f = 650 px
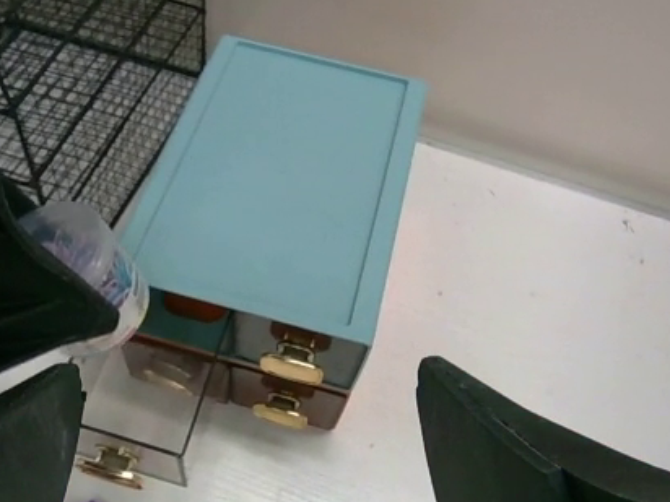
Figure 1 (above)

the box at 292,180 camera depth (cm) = 42.4
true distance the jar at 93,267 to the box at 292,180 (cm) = 17.3
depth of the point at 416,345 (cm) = 53.4
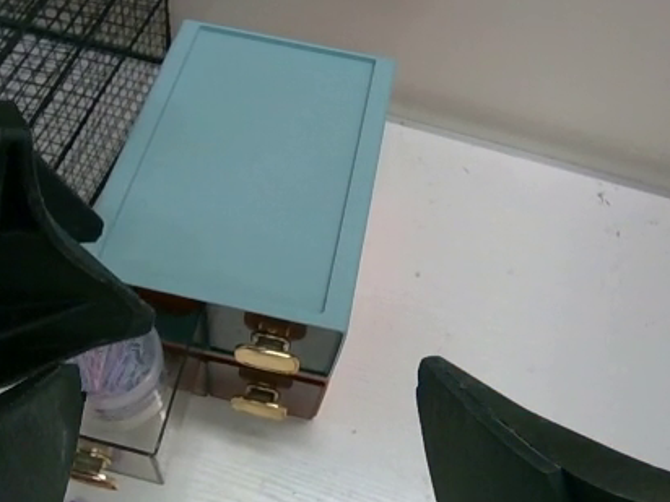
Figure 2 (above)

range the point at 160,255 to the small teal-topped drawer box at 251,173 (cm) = 8.3
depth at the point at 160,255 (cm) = 36.7
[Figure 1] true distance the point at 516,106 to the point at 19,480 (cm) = 59.7
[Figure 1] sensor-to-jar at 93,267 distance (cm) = 28.0
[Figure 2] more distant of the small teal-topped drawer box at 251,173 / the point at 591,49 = point at 591,49
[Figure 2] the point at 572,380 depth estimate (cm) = 52.5
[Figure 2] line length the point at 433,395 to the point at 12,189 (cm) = 13.5
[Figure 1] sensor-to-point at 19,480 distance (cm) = 10.4
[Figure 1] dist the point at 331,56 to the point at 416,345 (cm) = 29.9
